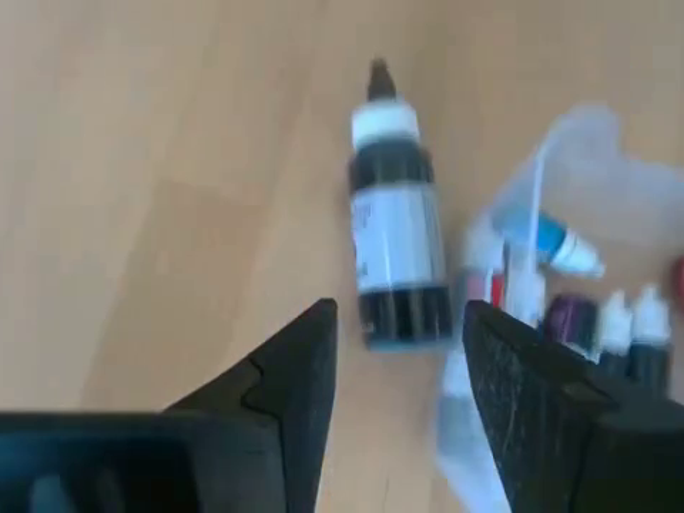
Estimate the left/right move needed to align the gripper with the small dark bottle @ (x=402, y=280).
Estimate: 0.6 cm to the right.

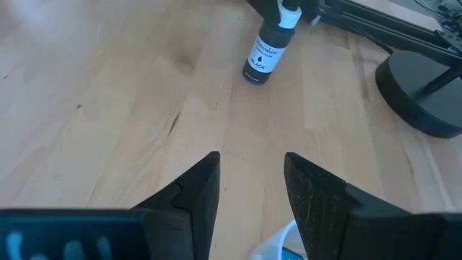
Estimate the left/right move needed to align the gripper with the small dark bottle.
Estimate: 3.4 cm to the right.

